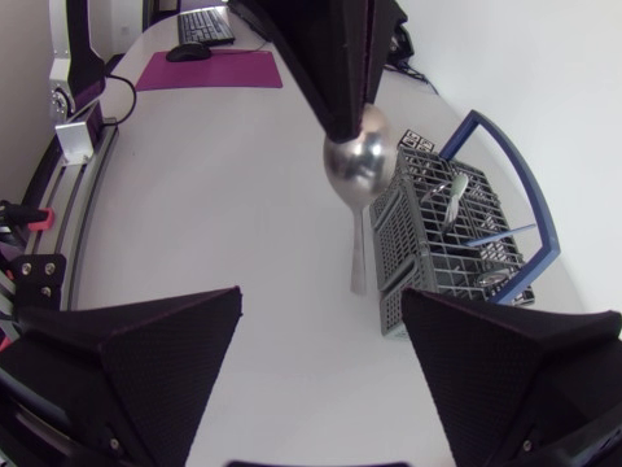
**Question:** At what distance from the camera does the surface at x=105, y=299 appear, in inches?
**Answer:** 10.8 in

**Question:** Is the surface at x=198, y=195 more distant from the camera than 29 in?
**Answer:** No

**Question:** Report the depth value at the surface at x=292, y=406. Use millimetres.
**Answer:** 262 mm

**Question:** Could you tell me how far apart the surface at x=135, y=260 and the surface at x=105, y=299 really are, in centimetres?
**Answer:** 6.2 cm

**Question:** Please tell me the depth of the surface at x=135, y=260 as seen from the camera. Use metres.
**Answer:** 0.312 m

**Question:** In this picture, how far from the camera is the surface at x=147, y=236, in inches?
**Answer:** 13.2 in

